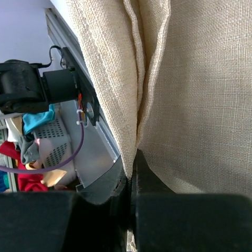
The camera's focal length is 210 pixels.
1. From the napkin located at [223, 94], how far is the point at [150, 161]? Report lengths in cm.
7 cm
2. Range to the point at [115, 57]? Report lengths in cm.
10 cm
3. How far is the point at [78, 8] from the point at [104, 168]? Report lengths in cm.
36 cm
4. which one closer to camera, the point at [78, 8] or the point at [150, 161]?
The point at [78, 8]
